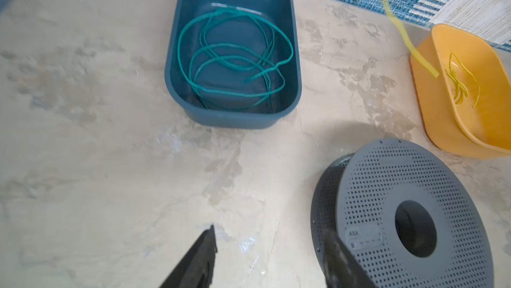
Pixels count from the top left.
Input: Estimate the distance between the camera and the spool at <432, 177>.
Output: 10.3 inches
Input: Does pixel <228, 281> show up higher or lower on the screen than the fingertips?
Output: lower
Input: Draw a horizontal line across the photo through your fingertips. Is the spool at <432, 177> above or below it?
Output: above
